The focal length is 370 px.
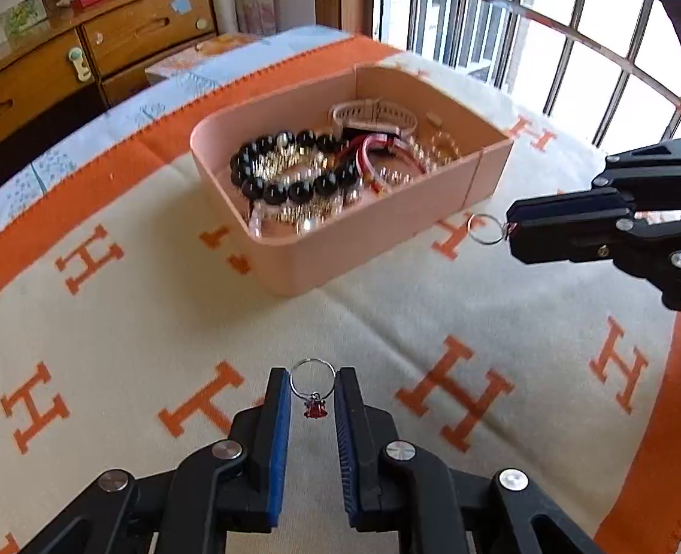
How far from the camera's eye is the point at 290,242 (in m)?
0.159

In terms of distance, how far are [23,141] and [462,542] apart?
100.2 cm

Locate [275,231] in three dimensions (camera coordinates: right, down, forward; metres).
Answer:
(-0.038, -0.027, 0.214)

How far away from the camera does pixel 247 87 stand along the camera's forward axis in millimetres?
328

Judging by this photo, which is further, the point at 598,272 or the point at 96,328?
the point at 598,272

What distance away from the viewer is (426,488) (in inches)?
2.60

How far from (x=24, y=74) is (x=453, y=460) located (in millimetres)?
944

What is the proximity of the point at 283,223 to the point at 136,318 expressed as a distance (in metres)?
0.103

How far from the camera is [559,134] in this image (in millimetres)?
308

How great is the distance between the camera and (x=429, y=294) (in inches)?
7.83

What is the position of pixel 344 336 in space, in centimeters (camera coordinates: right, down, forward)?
(0.2, 3.0, 18.4)

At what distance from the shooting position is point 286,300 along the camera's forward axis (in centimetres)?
19.4

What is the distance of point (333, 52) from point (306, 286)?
1.090 ft

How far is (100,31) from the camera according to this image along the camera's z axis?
552 mm

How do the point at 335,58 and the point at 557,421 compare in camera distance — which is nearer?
the point at 557,421

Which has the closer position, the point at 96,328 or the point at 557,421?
the point at 557,421

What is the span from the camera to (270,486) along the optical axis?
0.229 feet
